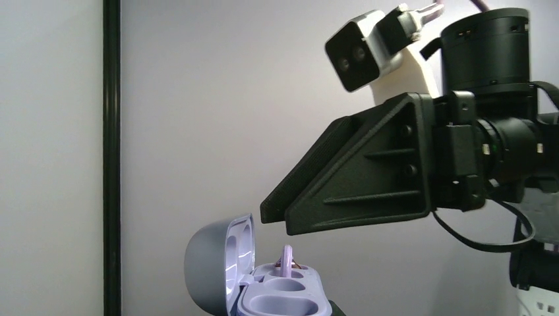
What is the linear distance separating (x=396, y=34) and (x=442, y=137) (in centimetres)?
6.8

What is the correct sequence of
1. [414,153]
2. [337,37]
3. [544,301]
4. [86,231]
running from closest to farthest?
1. [414,153]
2. [337,37]
3. [544,301]
4. [86,231]

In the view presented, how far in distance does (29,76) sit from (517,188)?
77.1 centimetres

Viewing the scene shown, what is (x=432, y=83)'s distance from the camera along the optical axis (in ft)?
0.594

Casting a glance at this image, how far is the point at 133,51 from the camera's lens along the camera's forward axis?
741 millimetres

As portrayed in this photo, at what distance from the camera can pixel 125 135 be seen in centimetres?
74.9

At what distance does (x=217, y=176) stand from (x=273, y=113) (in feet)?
0.665

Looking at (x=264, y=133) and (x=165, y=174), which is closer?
(x=264, y=133)

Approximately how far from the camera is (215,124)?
70.0 cm

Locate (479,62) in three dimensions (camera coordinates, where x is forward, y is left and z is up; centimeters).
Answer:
(19.5, -13.6, 6.7)

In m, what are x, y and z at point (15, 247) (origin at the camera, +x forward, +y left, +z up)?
(0.537, 0.504, -0.166)

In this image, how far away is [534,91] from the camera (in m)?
0.209

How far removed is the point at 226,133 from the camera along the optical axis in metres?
0.694

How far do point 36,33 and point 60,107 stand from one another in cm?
14.8

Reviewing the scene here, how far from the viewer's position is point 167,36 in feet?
2.369

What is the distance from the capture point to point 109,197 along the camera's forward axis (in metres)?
0.735

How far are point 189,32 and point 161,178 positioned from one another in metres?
0.374

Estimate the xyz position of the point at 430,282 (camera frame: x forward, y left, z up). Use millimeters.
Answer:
(602, -315, -260)

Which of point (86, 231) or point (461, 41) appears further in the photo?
point (86, 231)

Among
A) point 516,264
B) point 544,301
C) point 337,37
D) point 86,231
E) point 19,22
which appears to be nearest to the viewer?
point 337,37

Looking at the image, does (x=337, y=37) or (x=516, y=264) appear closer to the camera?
(x=337, y=37)

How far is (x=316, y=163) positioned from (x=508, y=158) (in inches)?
5.10

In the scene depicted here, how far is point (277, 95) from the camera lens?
66.8cm
